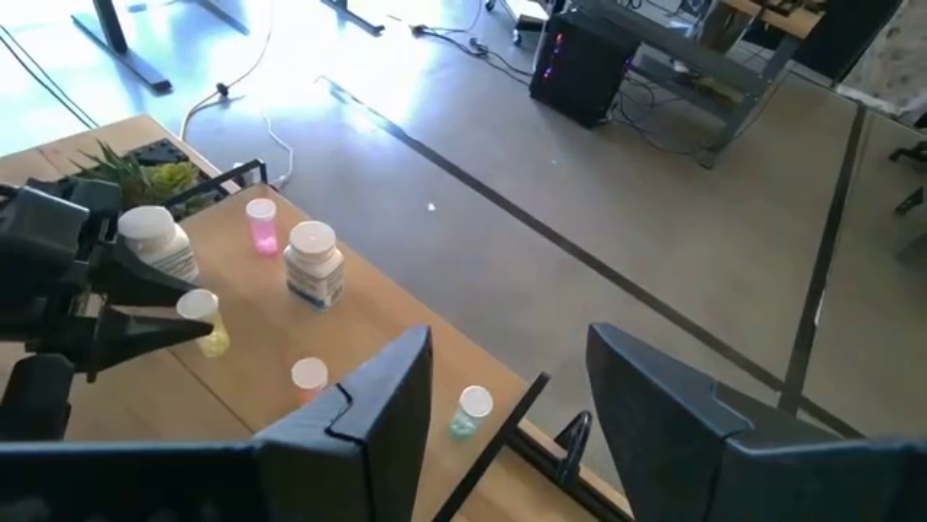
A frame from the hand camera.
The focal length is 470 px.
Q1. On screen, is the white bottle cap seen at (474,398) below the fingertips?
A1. Yes.

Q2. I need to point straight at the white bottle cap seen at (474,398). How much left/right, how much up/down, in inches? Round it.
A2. Lining the jaws up with the white bottle cap seen at (474,398) requires a translation of 0 inches left and 7 inches down.

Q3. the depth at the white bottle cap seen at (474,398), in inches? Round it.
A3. The estimated depth of the white bottle cap seen at (474,398) from the camera is 15 inches.

